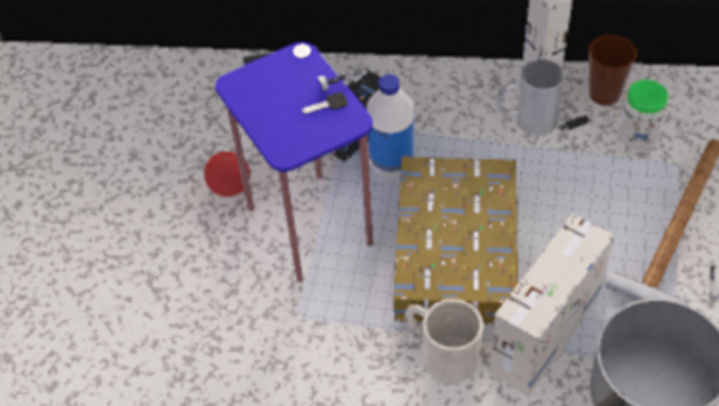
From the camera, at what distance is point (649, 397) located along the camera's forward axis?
1396 millimetres

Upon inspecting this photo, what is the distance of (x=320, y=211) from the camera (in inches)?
63.68

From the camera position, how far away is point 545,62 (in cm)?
165.4

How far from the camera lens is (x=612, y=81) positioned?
1669mm

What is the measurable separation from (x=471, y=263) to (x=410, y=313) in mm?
119

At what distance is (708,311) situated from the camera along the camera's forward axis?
4.850 ft

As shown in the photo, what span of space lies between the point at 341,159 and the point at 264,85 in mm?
290

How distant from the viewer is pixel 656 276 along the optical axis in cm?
148.8

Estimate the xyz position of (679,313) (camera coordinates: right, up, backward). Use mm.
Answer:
(421, -144, -1390)

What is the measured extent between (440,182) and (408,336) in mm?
237

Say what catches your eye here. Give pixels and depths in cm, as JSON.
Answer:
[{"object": "box", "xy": [549, 305], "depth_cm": 132.2}, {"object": "cup", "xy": [614, 77], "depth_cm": 166.0}, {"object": "mug", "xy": [536, 104], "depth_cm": 163.7}]

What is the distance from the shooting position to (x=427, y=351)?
1400mm

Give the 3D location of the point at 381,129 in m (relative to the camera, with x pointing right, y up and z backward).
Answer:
(0.033, 0.107, -1.567)

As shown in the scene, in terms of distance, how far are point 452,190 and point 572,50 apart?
51.6cm

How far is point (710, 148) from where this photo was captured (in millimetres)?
1627
